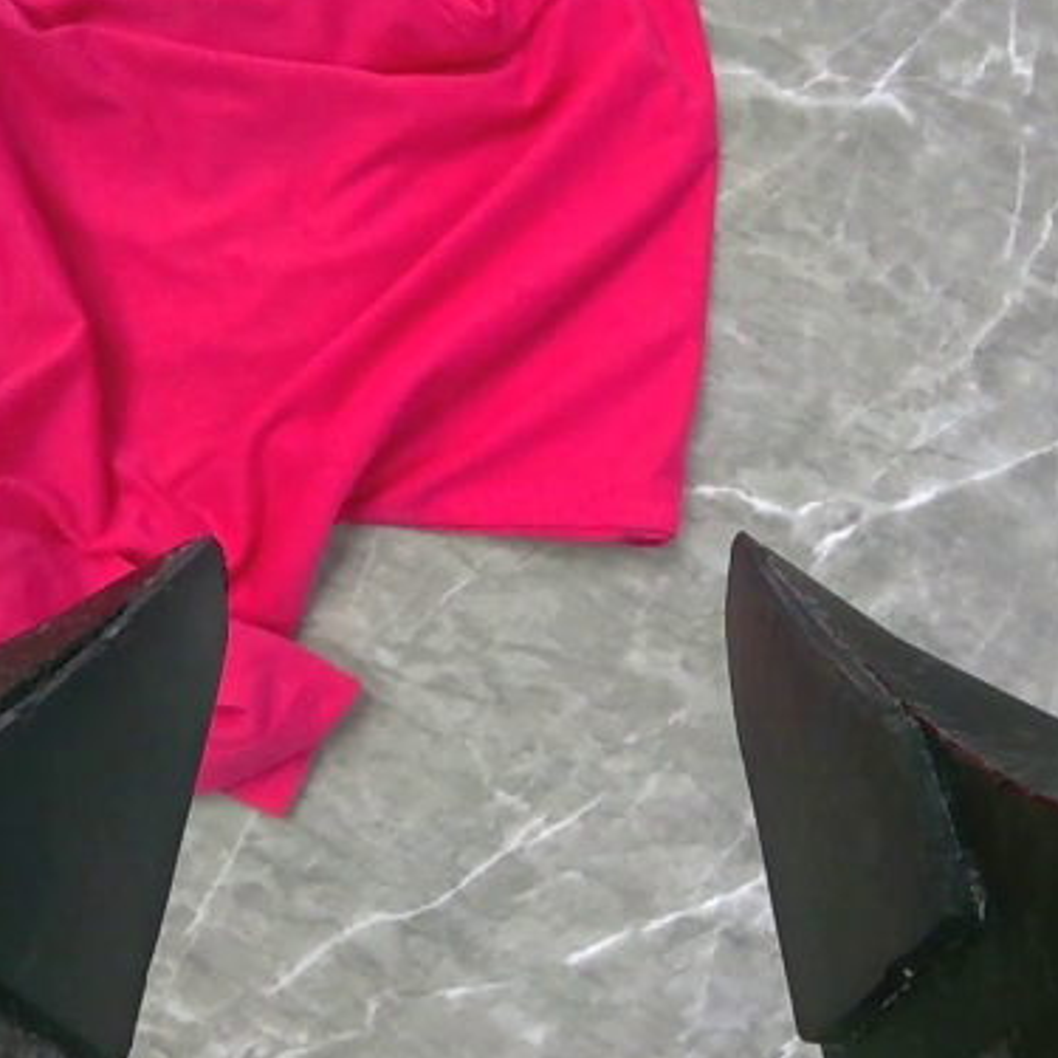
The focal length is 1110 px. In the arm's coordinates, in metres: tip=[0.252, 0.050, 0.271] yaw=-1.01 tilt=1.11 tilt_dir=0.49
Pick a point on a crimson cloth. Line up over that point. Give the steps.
Crimson cloth: at (292, 159)
Spot straight below the gripper: (406, 644)
Offset right in the image ≈ -0.048 m
Offset up in the image ≈ 0.181 m
Image right, in the arm's axes = (cos(yaw), sin(yaw)) = (cos(-1.01), sin(-1.01)) = (0.532, -0.847)
Image up, in the arm's axes = (-sin(yaw), cos(yaw)) = (0.847, 0.532)
Move = offset right · image right + offset up · image up = -0.048 · (0.532, -0.847) + 0.181 · (0.847, 0.532) = (0.128, 0.137) m
Target = tip + move = (0.252, 0.050) + (0.128, 0.137) = (0.380, 0.187) m
Distance to move = √(0.128² + 0.137²) = 0.187 m
Lined up before moving (within 0.02 m)? 0.187 ≥ 0.02, so no
